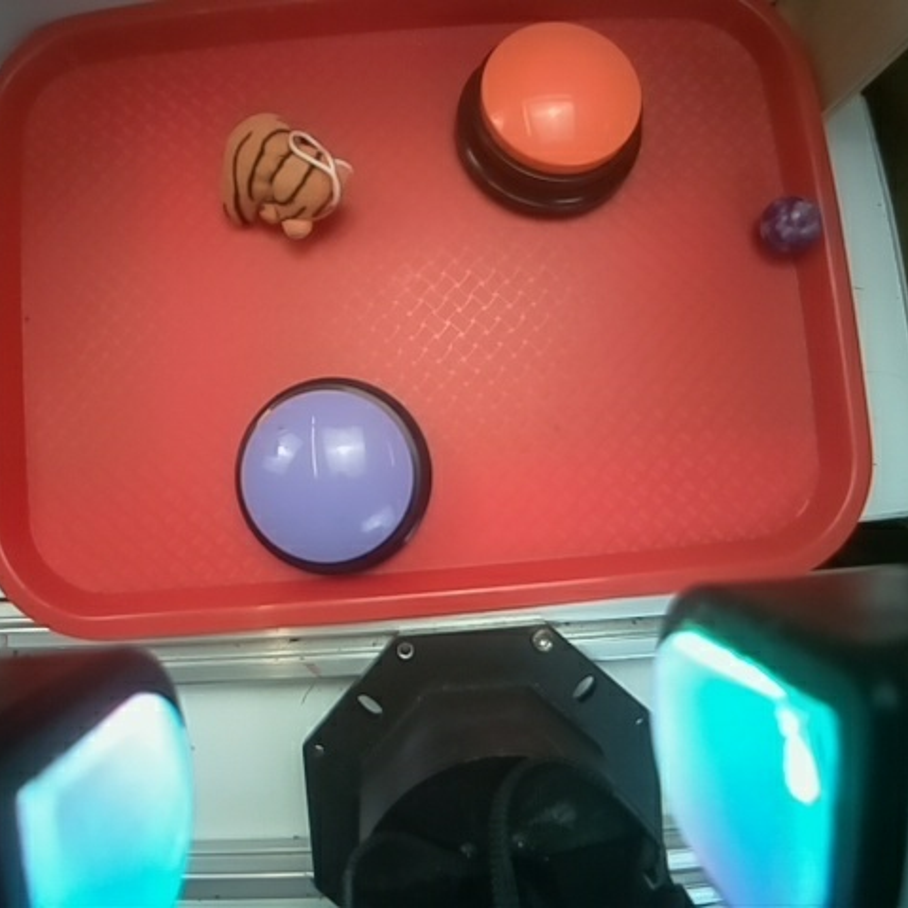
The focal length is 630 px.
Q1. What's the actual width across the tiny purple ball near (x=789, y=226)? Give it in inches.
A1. 1

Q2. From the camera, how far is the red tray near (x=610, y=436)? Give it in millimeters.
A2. 290

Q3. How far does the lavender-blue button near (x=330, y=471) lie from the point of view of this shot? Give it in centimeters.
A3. 25

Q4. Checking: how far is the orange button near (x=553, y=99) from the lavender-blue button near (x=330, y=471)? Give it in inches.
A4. 7

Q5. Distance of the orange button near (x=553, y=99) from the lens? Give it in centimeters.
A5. 26

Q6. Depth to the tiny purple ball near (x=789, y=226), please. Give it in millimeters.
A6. 278

